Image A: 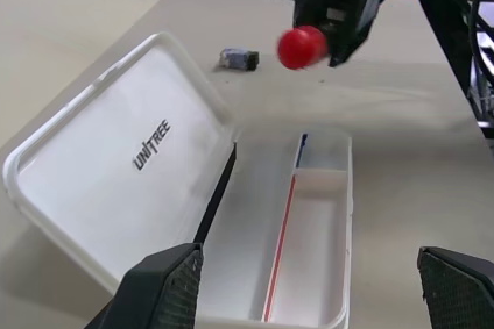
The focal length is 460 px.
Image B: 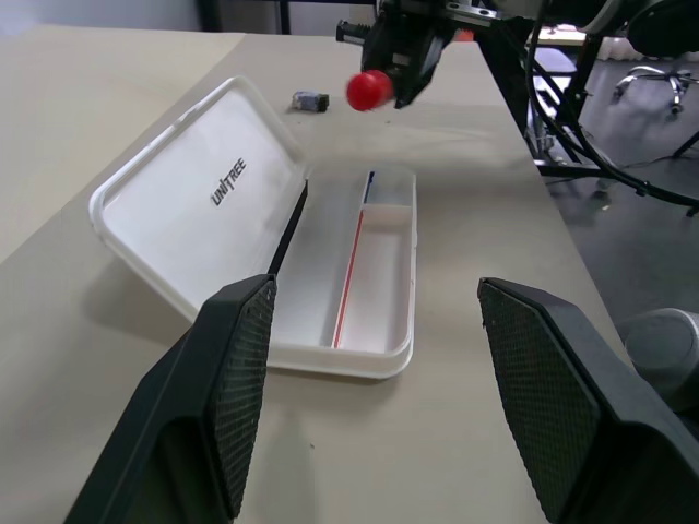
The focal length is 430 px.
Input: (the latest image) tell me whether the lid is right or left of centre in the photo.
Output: left
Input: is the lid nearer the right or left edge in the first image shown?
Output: left
